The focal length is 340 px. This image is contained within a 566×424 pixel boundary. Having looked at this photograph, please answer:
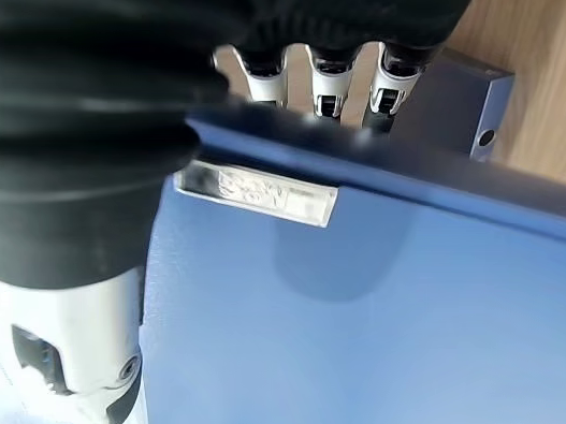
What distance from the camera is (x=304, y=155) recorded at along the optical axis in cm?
10.1

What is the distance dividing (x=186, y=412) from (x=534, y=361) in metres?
0.166

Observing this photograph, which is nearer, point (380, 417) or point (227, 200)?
point (227, 200)

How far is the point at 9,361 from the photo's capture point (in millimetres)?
167

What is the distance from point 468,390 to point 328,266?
92 millimetres

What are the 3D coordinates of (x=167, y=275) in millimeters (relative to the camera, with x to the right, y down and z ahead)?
(-45, 25, 130)

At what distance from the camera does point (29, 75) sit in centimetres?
3.9

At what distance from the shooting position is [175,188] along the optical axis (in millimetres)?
105

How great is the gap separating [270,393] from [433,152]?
13.3 centimetres

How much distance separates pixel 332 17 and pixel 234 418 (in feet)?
0.620

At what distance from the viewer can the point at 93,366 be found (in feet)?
0.255

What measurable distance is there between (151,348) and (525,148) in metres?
0.508

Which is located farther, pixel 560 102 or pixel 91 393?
pixel 560 102

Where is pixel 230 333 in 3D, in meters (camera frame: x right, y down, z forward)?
(-0.023, 0.054, 0.146)

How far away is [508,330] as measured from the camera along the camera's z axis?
0.441 feet

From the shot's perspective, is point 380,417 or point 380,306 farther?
point 380,417

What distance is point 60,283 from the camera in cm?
5.9

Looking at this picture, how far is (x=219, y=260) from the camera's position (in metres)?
0.125

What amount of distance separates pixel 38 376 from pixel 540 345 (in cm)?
16.9

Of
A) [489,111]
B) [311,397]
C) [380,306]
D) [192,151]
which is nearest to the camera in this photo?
[192,151]

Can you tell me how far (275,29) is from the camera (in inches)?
3.11

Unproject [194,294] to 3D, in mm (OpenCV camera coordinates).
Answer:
(-36, 34, 135)

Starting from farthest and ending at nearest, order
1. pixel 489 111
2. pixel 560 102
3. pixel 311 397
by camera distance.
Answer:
pixel 489 111
pixel 560 102
pixel 311 397
